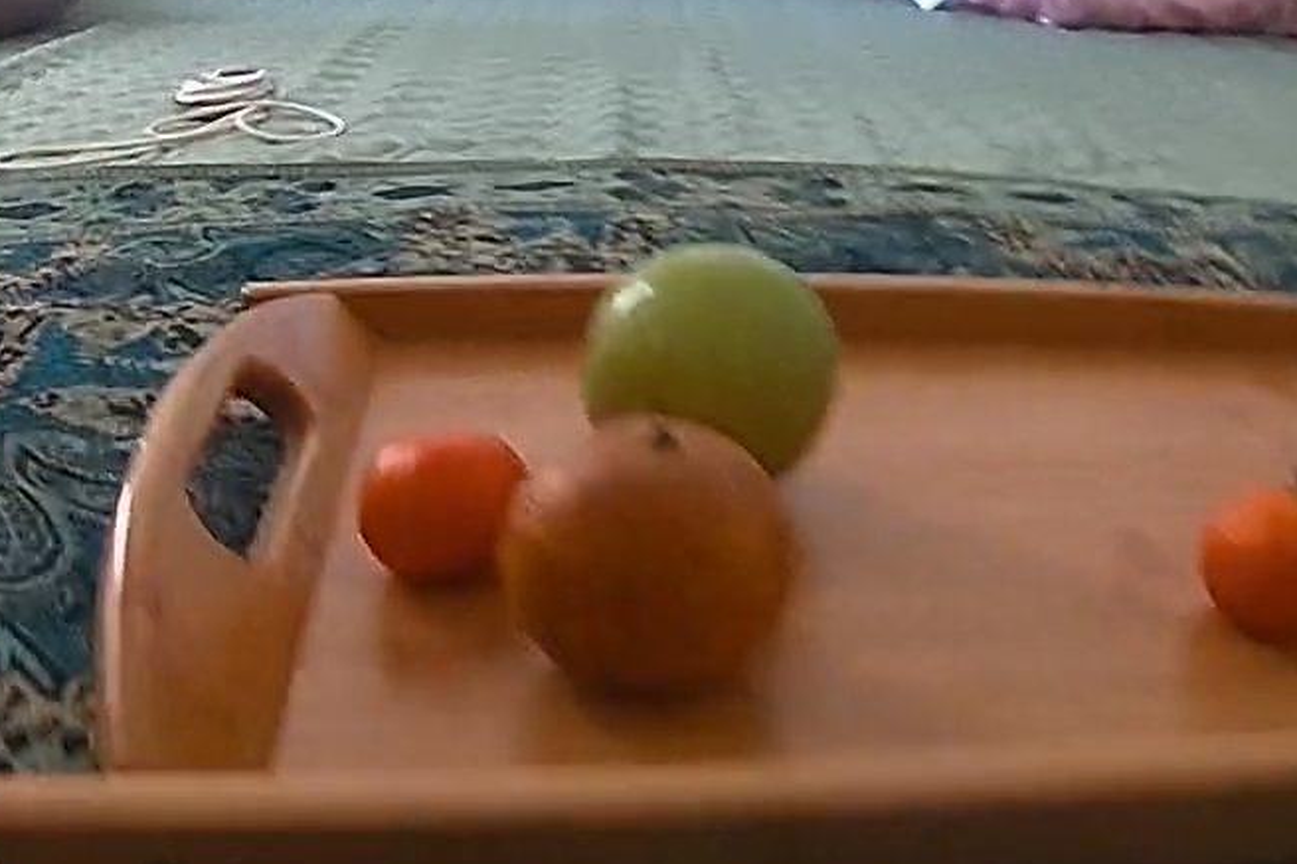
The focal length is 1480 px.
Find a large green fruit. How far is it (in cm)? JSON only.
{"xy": [712, 337], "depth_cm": 31.4}
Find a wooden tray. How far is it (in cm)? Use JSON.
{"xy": [997, 692], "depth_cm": 28.1}
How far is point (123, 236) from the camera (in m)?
0.547
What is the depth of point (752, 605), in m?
0.258
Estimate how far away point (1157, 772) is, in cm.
22.7
